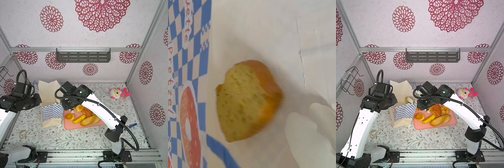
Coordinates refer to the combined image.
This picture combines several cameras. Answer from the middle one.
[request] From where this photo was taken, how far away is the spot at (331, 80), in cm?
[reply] 23.7
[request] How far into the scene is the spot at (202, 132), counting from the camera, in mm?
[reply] 92
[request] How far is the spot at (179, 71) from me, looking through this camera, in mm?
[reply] 114
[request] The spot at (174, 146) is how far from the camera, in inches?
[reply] 4.7
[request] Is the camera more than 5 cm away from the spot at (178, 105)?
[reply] Yes.
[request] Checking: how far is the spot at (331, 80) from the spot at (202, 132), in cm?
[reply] 18.1
